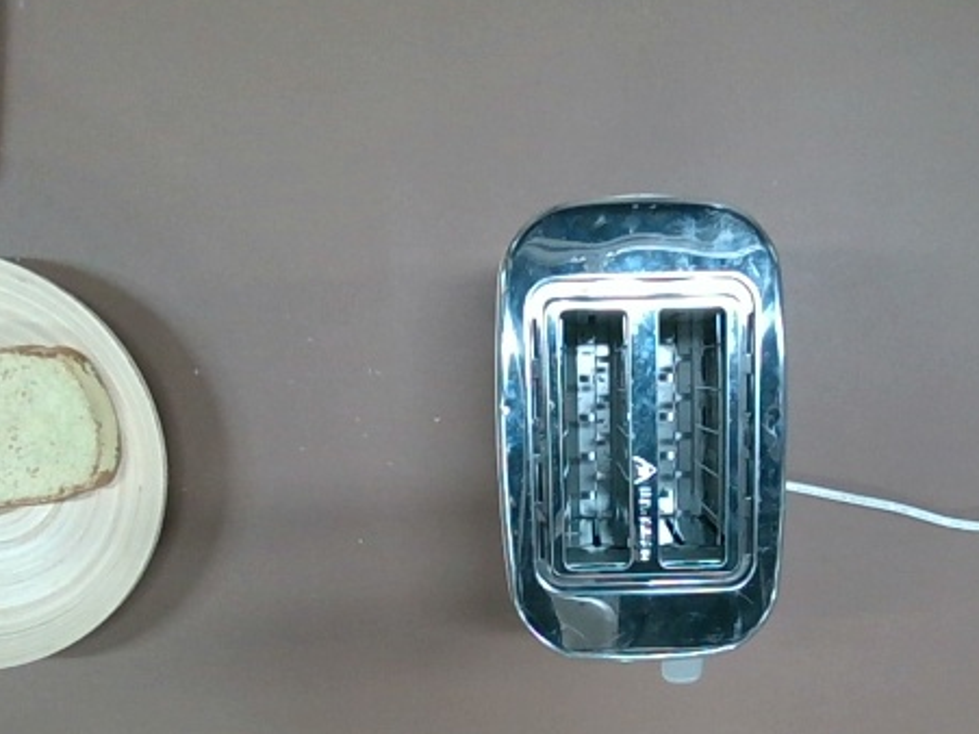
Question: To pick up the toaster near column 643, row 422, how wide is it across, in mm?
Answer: I'd estimate 154 millimeters.

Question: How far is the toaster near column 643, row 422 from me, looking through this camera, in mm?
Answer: It's roughly 450 millimeters from the lens.

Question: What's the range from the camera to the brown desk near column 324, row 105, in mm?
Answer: Depth: 595 millimeters.

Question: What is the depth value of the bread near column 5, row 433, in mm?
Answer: It's about 594 millimeters away.

